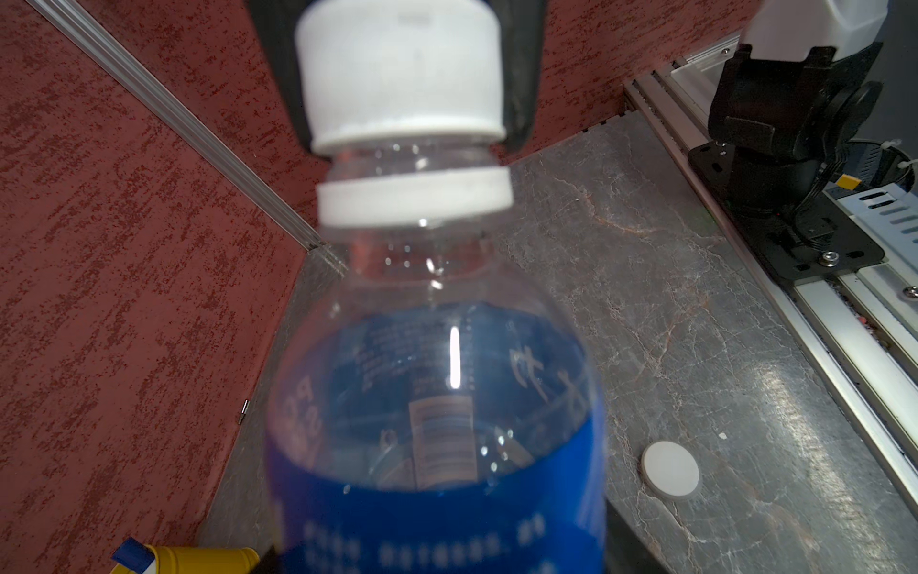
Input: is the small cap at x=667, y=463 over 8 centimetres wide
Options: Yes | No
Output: No
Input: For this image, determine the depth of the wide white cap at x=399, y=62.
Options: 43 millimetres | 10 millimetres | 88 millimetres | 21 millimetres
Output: 43 millimetres
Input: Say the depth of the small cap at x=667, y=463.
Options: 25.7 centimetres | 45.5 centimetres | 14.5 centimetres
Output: 25.7 centimetres
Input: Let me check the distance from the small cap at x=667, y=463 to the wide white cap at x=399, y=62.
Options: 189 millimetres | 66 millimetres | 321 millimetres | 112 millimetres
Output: 321 millimetres
